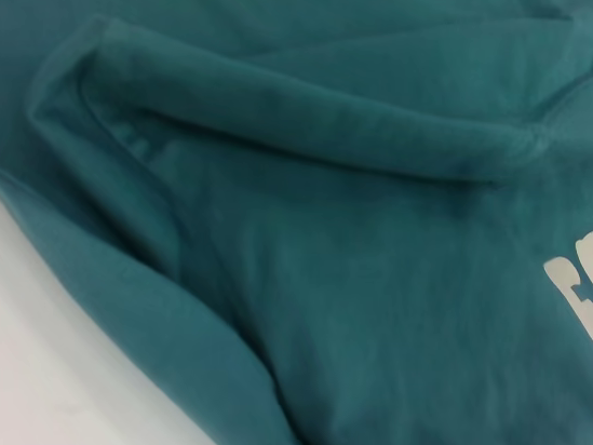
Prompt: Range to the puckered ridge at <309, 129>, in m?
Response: Approx. 0.250 meters

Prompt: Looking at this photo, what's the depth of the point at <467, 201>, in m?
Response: Approx. 0.274 meters

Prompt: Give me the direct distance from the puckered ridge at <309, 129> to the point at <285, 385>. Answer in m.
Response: Approx. 0.097 meters

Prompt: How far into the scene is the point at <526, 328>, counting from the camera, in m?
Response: Approx. 0.254 meters

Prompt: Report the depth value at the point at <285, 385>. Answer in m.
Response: Approx. 0.210 meters

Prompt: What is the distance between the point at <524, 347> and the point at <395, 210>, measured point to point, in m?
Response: Approx. 0.070 meters

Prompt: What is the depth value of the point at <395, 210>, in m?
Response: Approx. 0.258 meters

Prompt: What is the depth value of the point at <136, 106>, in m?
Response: Approx. 0.233 meters

